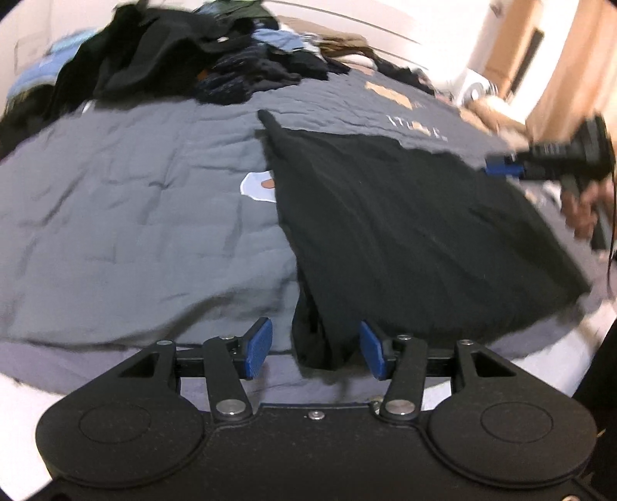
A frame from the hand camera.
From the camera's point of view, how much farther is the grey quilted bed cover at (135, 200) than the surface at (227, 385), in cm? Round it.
Around 16 centimetres
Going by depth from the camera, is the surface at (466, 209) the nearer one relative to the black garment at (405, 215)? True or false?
False
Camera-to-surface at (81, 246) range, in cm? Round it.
Around 18 centimetres
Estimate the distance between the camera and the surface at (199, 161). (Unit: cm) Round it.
Around 30 centimetres
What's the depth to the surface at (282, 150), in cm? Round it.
Around 32 centimetres
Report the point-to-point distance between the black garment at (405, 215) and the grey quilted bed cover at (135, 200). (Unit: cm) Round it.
Around 29 centimetres
